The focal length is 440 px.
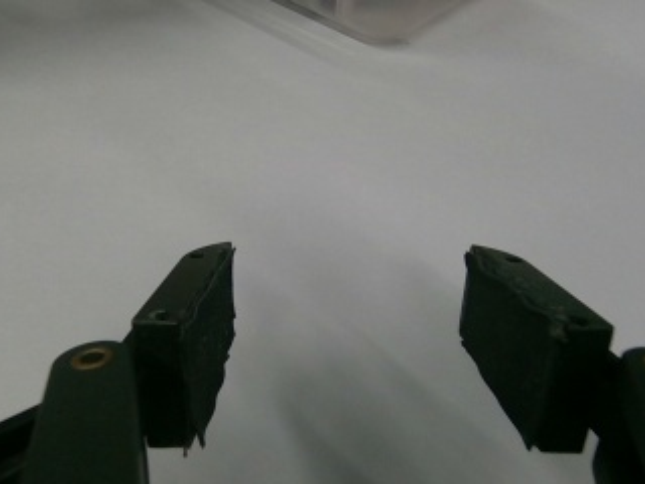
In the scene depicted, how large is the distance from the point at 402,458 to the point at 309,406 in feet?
0.090

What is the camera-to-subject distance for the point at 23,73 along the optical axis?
0.712 feet

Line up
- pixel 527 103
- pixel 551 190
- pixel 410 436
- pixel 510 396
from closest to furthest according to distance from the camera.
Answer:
pixel 510 396, pixel 410 436, pixel 551 190, pixel 527 103

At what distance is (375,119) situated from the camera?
0.196 m

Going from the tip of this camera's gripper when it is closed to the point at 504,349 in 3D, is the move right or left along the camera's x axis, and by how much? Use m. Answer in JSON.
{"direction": "right", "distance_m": 0.029}

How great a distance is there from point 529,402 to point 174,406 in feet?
0.192

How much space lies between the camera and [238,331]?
0.135m

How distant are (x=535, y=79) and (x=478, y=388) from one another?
0.535 ft

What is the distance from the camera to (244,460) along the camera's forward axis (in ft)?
0.370

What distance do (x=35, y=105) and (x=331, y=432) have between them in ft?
0.654

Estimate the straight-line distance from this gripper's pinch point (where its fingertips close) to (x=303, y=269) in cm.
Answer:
3.8

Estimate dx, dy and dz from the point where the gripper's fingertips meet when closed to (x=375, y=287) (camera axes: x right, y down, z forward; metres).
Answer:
(0.013, 0.008, 0.032)

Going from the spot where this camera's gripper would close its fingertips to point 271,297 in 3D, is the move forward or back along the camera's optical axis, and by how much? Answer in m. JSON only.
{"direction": "forward", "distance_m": 0.029}

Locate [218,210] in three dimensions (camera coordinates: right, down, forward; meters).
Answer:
(-0.039, -0.012, 0.164)

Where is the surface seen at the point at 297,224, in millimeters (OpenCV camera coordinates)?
(-9, -6, 160)

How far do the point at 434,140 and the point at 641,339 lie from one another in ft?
0.337

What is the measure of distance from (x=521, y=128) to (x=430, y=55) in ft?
0.215

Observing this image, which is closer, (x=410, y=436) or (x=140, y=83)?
(x=410, y=436)

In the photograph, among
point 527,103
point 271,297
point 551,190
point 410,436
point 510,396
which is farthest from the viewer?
point 527,103

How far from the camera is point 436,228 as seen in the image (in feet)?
0.522

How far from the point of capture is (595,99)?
208 mm

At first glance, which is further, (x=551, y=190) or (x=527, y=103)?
(x=527, y=103)

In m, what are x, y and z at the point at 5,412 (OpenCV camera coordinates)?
(-0.089, 0.048, 0.119)

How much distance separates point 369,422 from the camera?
119mm

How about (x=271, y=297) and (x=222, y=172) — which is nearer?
(x=271, y=297)

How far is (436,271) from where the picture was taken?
0.148 meters

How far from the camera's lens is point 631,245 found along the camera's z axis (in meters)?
0.156
